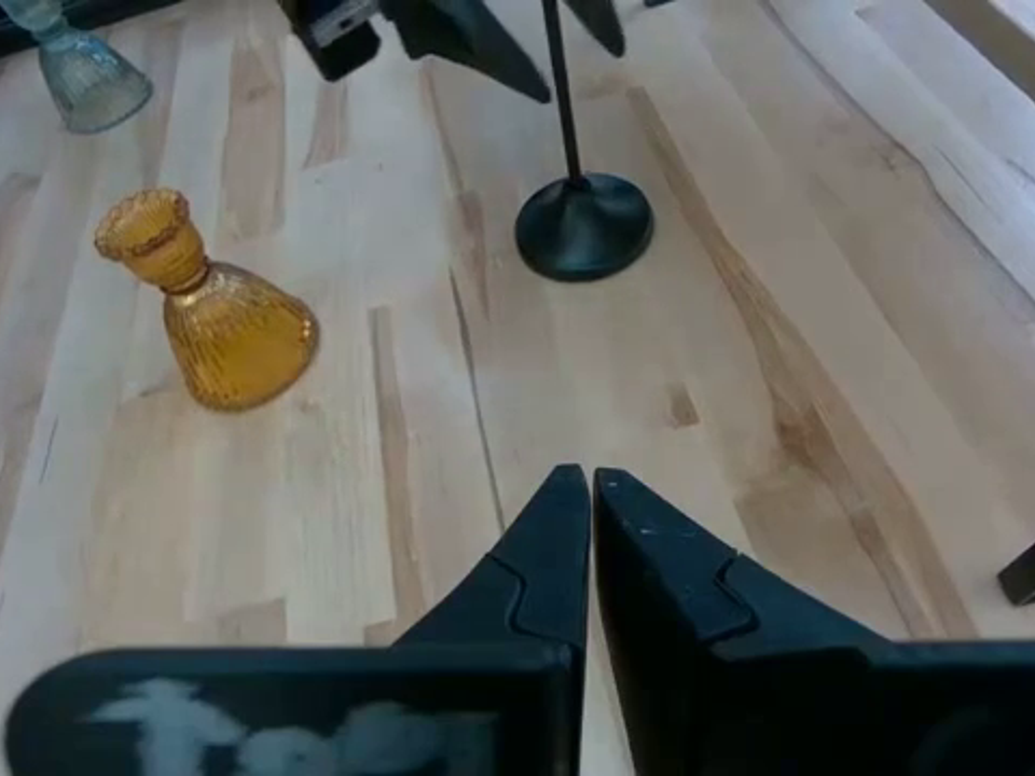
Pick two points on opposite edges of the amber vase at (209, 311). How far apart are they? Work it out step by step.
Real span ≈ 10.0 cm
Edges: (109, 211), (285, 386)
Span in the image = √((285 − 109)² + (386 − 211)²) = 248 px
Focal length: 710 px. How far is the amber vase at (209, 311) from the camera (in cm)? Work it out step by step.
Depth = focal length × real span ÷ span in the image = 710 × 10.0 ÷ 248 = 28.6 cm
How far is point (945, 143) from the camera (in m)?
0.337
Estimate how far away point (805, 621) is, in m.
0.062
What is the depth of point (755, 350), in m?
0.294
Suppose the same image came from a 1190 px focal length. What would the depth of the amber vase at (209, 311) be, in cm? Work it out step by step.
Depth = focal length × real span ÷ span in the image = 1190 × 10.0 ÷ 248 = 48.0 cm
